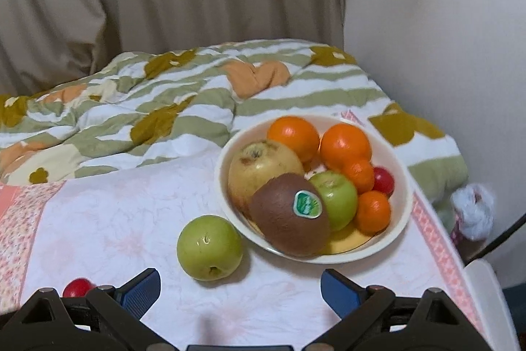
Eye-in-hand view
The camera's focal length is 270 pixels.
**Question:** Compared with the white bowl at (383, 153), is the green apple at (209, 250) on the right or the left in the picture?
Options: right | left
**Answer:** left

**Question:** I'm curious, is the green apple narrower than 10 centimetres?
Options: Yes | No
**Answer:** Yes

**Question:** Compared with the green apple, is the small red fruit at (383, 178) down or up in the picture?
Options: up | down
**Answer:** up

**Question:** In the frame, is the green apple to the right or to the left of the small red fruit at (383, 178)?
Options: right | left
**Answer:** left

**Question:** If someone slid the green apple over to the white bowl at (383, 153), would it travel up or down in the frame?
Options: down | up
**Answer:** up

